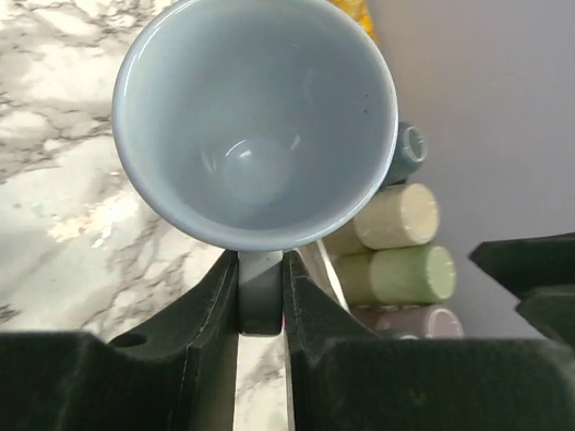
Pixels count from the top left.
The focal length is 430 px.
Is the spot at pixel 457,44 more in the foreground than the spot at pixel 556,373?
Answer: no
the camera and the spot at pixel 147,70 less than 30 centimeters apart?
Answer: yes
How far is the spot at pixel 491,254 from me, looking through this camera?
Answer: 24.4 centimeters
